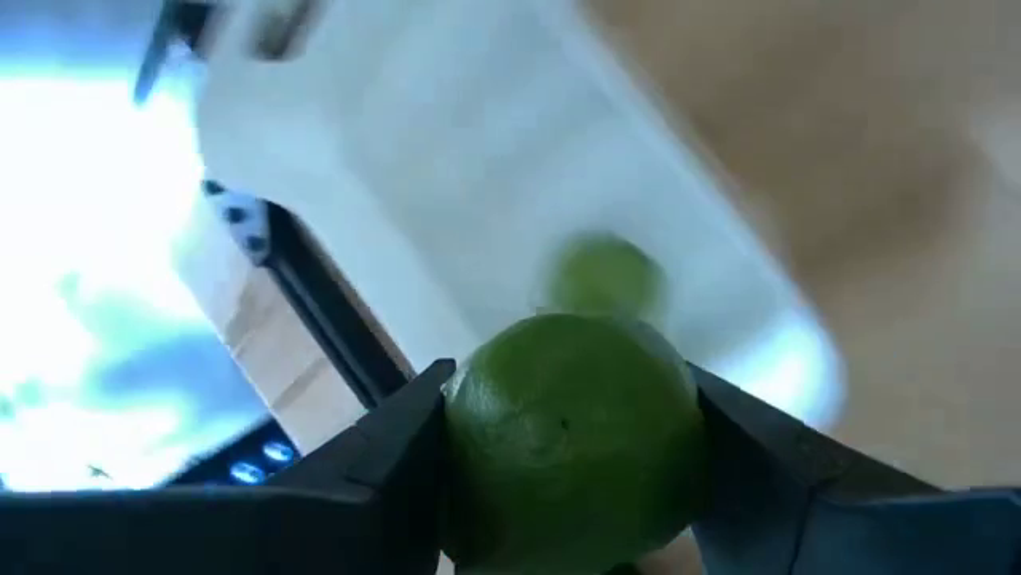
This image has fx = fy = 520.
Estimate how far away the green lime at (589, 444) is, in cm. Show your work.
Actual size ≈ 4.0 cm
Opposite edges: (450, 444), (705, 444)
Apparent size = 705 - 450 = 255 px
Distance = focal length × actual size / apparent size = 520 × 4.0 / 255 = 8.2 cm
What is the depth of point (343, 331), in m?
0.288
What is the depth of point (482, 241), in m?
0.247
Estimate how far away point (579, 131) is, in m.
0.208
